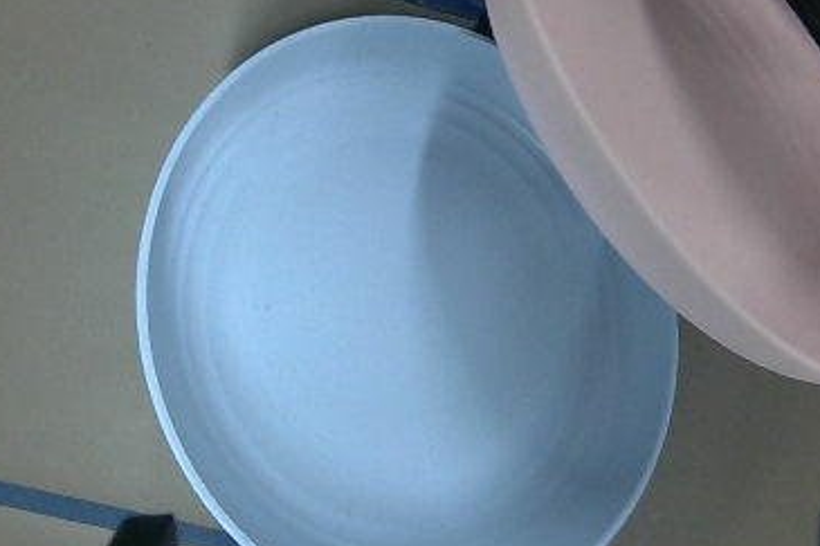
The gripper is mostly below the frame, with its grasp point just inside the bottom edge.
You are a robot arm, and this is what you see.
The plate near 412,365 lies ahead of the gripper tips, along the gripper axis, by 9 inches.
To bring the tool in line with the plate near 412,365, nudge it left.
